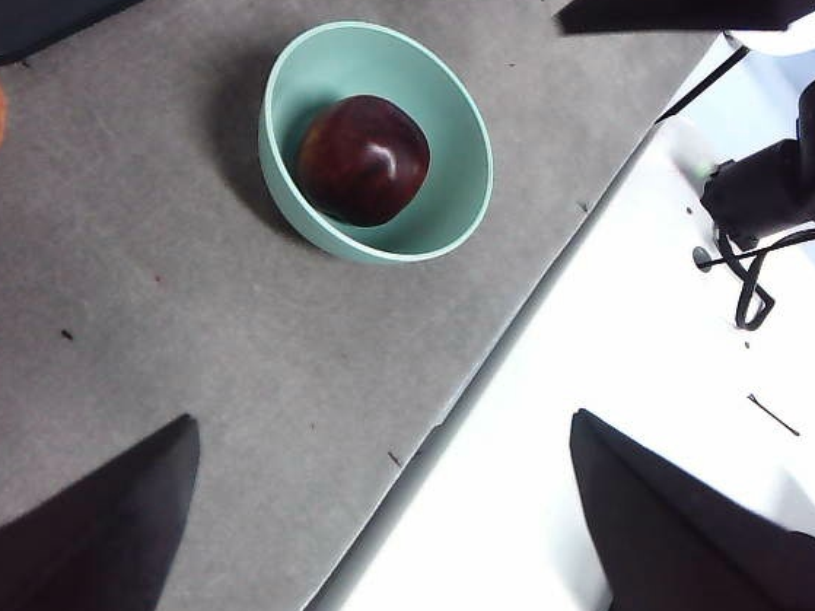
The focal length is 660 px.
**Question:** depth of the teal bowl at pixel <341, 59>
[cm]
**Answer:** 33.2 centimetres.

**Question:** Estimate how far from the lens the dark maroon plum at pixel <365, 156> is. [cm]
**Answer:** 30.2 centimetres.

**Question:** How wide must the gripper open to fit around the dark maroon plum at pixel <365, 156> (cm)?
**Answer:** 5.9 centimetres.

